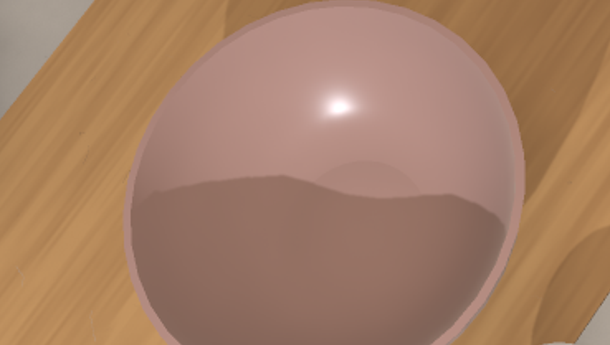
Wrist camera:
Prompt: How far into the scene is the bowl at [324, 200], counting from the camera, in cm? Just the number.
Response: 38.3

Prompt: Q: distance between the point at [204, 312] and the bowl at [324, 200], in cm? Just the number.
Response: 6.7

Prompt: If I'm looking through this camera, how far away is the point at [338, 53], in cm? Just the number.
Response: 37.1

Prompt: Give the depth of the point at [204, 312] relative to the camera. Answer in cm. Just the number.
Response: 35.4

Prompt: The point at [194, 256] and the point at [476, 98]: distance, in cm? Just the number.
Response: 12.2

